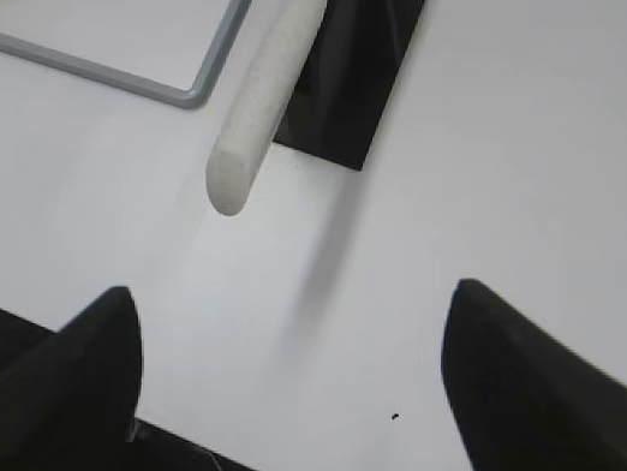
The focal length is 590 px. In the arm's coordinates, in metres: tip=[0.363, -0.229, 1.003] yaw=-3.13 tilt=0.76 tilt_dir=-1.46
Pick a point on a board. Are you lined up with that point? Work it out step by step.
Board: pixel (142, 21)
Where the gripper would land, going straight down: (325, 382)
Error right in the image ≈ -0.121 m
Error up in the image ≈ 0.244 m
Image right, in the arm's axes = (cos(yaw), sin(yaw)) = (cos(-3.13), sin(-3.13)) = (-1.000, -0.012)
Image up, in the arm's axes = (-sin(yaw), cos(yaw)) = (0.012, -1.000)
Move = error right × image right + error up × image up = -0.121 × (-1.000, -0.012) + 0.244 × (0.012, -1.000) = (0.124, -0.243) m
Target = tip + move = (0.363, -0.229) + (0.124, -0.243) = (0.487, -0.472) m
Length of the move = √(0.124² + (-0.243)²) = 0.273 m
Lined up (within 0.02 m)? 0.273 ≥ 0.02, so no
